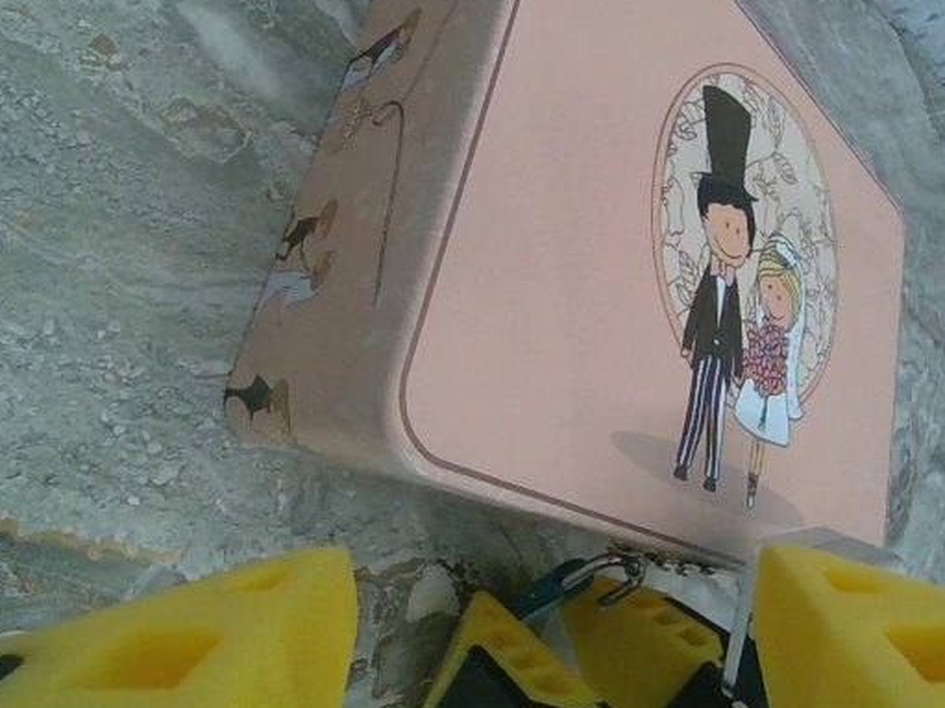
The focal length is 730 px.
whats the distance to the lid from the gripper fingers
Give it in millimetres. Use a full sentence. The separation between the fingertips and the lid measures 103 mm.
